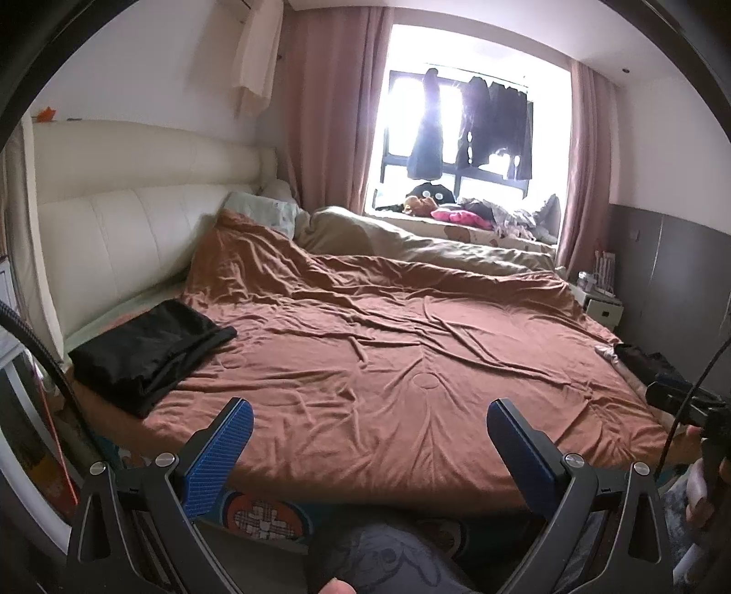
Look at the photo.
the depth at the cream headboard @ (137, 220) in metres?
0.679
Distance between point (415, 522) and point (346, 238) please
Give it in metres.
1.229
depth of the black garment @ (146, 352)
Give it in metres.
0.415
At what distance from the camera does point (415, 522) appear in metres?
0.302
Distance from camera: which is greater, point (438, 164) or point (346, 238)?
point (438, 164)
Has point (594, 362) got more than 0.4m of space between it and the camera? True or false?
True.
